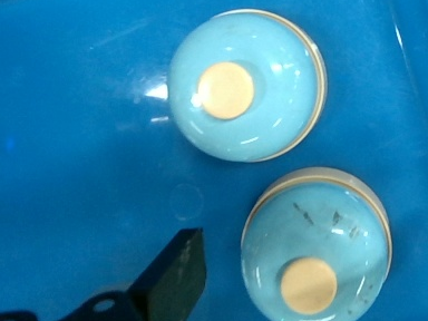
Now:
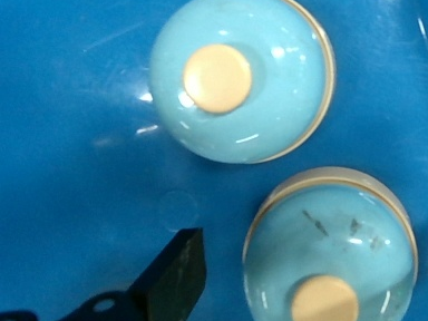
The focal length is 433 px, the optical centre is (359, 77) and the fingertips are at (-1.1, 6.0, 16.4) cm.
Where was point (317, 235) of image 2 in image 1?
[304, 224]
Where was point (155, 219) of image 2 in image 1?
[166, 207]
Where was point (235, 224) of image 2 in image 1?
[236, 213]
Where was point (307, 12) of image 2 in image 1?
[302, 33]
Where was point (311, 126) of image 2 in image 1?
[304, 131]
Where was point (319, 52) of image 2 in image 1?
[311, 68]
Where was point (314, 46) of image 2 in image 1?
[308, 62]
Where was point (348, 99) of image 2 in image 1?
[337, 108]
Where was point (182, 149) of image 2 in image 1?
[192, 147]
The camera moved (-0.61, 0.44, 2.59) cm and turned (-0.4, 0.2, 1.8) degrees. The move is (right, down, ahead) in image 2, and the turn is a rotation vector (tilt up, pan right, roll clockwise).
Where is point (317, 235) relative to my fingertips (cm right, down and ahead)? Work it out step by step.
Same point in image 1: (304, 224)
Lens distortion: small
Without the rotation = (304, 224) rotated by (0.4, -0.2, -1.8) degrees = (307, 222)
Parallax in y = 222 - 235 = -13 px
Pixels from centre = 222 - 77 = 145 px
Depth = (focal length · move down - pixels from centre · move ahead) / parallax = (433 · 0.44 - 145 · 2.59) / (-13) = (190.52 - 375.55) / (-13) = -185.03 / (-13) = 14.2 cm
Right of the camera = (x - centre x) · depth / focal length = (317 - 359) · 14.2 / 433 = -1.4 cm
Down from the camera = (y - centre y) · depth / focal length = (235 - 77) · 14.2 / 433 = 5.2 cm
Offset = (right, down, depth) - fingertips = (-1.4, 5.2, 14.2) - (-1.1, 6.0, 16.4) = (-0.3, -0.8, -2.2) cm
Between the fingers? maybe
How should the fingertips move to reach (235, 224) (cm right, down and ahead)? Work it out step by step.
Same point in image 1: (236, 213)
Lens distortion: small
Without the rotation = (236, 213) rotated by (0.4, -0.2, -1.8) degrees = (239, 214)
Parallax in y = 214 - 224 = -10 px
Pixels from centre = 214 - 77 = 137 px
Depth = (focal length · move down - pixels from centre · move ahead) / parallax = (433 · 0.44 - 137 · 2.59) / (-10) = (190.52 - 354.83) / (-10) = -164.31 / (-10) = 16.4 cm
Right of the camera = (x - centre x) · depth / focal length = (235 - 359) · 16.4 / 433 = -4.7 cm
Down from the camera = (y - centre y) · depth / focal length = (224 - 77) · 16.4 / 433 = 5.6 cm
Offset = (right, down, depth) - fingertips = (-4.7, 5.6, 16.4) - (-1.1, 6.0, 16.4) = (-3.6, -0.4, 0.0) cm
Between the fingers? maybe
